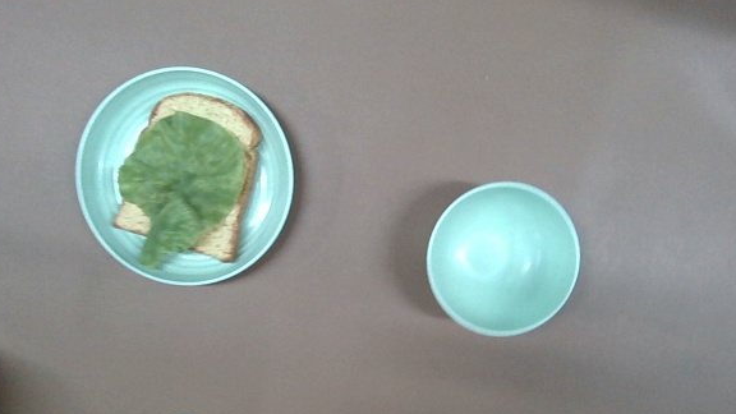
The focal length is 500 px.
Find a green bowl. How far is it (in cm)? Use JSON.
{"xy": [502, 248], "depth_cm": 47.6}
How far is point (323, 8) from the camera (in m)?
0.47
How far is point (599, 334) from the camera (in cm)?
49.9
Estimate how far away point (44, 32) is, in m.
0.46
